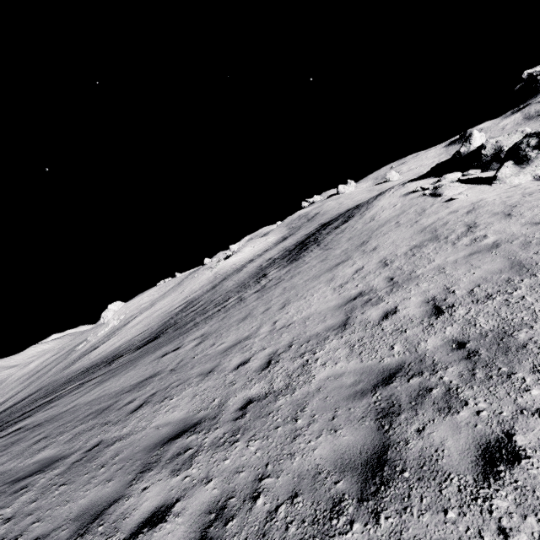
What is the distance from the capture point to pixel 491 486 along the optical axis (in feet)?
7.87

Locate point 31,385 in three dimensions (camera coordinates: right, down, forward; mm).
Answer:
(-39202, 18942, 44406)

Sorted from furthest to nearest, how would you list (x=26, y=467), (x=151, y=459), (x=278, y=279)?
(x=278, y=279)
(x=26, y=467)
(x=151, y=459)

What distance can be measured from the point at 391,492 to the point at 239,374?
4.82 m

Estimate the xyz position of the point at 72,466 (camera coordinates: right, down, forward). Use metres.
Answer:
(-4.36, 4.32, 5.95)

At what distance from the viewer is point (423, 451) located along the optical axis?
2.97 meters

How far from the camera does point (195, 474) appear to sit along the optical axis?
161 inches

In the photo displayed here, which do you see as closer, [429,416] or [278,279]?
[429,416]

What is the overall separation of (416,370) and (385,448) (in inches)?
65.1

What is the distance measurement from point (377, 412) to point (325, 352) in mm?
2369

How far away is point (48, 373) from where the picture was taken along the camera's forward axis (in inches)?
1794

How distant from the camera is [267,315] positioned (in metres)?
10.8

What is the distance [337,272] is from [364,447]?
849cm

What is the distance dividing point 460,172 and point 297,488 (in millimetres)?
20819

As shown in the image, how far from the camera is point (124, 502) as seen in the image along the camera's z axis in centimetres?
406

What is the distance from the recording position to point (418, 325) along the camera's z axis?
18.6 ft

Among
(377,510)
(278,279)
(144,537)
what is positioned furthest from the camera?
(278,279)

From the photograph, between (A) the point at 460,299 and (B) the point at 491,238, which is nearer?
(A) the point at 460,299

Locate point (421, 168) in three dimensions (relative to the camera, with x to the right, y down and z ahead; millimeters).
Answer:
(38109, -25583, 67938)

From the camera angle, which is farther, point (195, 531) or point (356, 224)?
point (356, 224)

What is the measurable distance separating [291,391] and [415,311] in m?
3.36

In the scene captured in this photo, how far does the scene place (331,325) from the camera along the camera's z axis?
7391mm

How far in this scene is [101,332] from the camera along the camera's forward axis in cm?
4834
